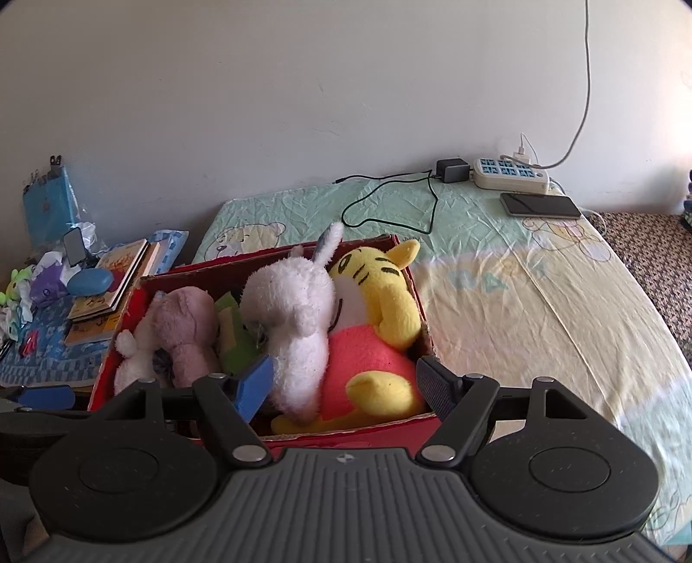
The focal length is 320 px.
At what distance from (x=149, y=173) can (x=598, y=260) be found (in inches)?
37.72

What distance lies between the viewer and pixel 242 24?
1.495ft

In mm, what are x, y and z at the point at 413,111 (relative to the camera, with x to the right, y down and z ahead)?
(140, -355, 606)

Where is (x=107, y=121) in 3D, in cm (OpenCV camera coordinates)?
(-56.7, -37.5, 54.0)

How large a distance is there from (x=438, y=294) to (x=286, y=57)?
0.521m

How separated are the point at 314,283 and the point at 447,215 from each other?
399 mm

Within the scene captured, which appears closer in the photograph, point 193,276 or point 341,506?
point 341,506

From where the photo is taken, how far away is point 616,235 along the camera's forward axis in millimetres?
647

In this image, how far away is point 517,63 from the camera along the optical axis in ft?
1.681

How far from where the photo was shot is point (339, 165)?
68.3 cm

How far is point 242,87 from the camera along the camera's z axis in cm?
55.0

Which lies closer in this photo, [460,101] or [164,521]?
[164,521]

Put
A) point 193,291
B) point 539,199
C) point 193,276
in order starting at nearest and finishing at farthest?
1. point 193,291
2. point 193,276
3. point 539,199

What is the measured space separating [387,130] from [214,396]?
0.667 meters

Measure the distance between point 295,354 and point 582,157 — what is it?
89.1 cm

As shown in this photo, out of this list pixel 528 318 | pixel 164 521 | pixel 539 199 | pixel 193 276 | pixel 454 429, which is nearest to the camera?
pixel 164 521

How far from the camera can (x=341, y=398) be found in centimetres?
22.3

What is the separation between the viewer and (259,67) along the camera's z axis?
1.725ft

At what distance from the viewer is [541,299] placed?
39.3 centimetres

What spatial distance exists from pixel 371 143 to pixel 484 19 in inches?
15.11

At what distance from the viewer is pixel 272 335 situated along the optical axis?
0.226 m

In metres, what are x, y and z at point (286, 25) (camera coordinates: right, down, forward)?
(-0.116, -0.487, 0.470)

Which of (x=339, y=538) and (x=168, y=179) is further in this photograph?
(x=168, y=179)
